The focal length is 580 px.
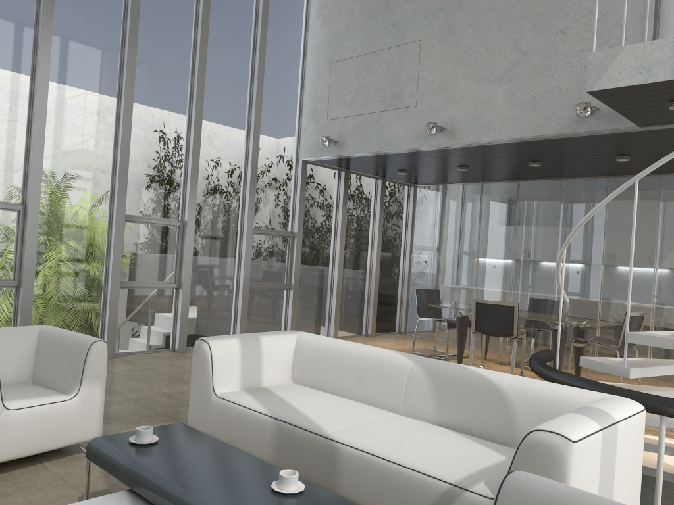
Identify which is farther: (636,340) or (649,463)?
(649,463)

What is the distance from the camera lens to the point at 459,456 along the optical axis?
9.25 feet

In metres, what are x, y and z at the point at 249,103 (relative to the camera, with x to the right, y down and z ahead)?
(-1.19, -2.02, 7.91)

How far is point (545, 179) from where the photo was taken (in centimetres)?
880

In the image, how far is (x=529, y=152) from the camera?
6.86 metres

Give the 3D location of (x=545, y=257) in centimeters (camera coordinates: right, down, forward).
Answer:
(314, 7, 876)

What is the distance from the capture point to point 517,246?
905cm

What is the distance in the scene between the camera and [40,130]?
5916 millimetres

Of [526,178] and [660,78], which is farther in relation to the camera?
[526,178]

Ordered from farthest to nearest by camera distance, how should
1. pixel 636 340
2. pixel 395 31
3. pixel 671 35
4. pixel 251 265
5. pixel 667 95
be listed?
pixel 251 265, pixel 395 31, pixel 671 35, pixel 667 95, pixel 636 340

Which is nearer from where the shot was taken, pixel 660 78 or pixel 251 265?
pixel 660 78

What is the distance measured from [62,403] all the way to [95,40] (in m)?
4.50

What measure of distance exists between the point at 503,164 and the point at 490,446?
5.41 metres

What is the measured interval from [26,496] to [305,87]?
6.79 metres

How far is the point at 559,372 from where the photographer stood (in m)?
3.60

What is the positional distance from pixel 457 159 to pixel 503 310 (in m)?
2.12

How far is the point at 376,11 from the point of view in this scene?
25.2ft

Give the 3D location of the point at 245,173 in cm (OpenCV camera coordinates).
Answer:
(-125, -108, 792)

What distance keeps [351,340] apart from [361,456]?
21.0 ft

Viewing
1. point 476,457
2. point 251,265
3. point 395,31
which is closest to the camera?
point 476,457

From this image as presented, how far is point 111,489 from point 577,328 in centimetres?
595

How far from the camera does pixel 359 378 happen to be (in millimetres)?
3829

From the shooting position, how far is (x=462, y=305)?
8331 mm
